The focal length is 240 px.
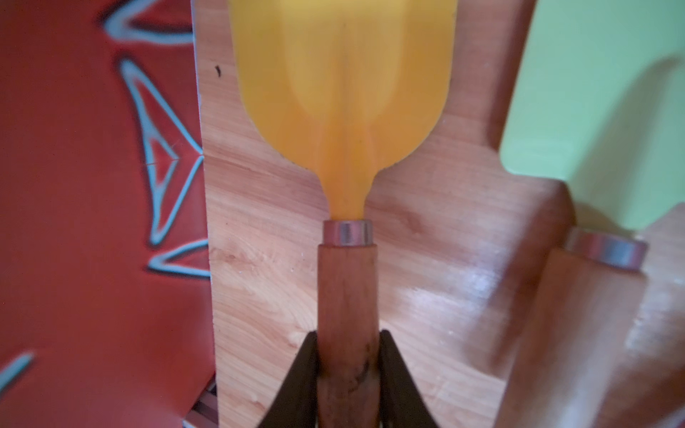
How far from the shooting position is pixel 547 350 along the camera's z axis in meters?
0.08

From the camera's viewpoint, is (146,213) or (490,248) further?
(146,213)

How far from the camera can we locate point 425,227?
10.3cm

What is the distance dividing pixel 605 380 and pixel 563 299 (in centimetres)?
2.8

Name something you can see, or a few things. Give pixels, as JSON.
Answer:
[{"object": "yellow-bladed shovel", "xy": [345, 75]}]

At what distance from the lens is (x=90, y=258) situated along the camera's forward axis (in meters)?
0.14

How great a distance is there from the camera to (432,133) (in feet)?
0.30

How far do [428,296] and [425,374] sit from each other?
0.05 m

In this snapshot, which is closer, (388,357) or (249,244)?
(388,357)

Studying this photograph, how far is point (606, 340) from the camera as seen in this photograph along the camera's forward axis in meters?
0.07

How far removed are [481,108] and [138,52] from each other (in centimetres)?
17.6

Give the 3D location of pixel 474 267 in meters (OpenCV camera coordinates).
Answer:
(0.054, 0.024, 0.101)

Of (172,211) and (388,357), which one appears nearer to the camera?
(388,357)

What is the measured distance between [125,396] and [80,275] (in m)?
0.10

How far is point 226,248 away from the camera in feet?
0.48

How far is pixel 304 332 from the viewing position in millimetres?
146

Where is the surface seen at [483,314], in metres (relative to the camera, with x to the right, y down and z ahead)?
(0.060, 0.044, 0.106)

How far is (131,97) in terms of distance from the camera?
5.29 inches
